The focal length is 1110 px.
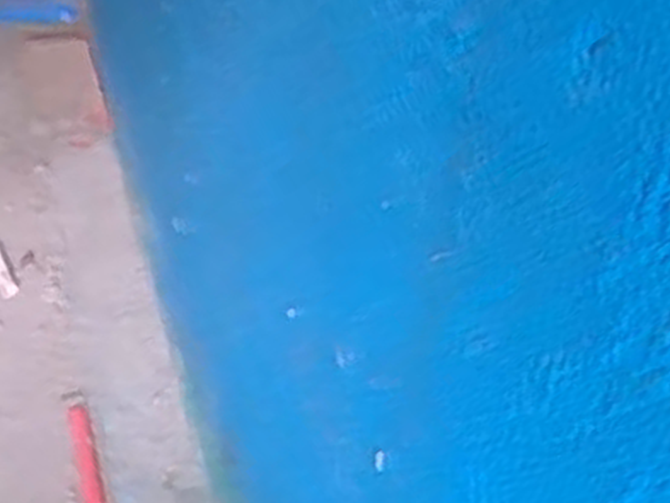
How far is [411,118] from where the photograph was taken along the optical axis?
465 mm

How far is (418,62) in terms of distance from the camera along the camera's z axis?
17.68 inches

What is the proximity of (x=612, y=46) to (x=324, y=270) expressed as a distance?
11.79 inches

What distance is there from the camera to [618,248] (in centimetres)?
32.6

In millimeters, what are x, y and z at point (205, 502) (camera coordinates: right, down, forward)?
(-120, 233, 1021)

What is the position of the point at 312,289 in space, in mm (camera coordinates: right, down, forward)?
(-13, 21, 622)

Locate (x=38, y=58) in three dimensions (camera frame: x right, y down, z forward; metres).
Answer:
(-0.431, -0.281, 1.601)

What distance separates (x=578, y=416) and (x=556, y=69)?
0.11m

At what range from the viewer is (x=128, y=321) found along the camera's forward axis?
1.21 m

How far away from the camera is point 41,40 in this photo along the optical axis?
64.02 inches

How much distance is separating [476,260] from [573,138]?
0.08 meters

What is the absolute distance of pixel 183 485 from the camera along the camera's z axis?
103.9 centimetres

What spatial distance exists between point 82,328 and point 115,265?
0.09 meters

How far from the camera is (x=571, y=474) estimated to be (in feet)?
1.20

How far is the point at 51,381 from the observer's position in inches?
46.82

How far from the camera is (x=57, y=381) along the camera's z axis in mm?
1187
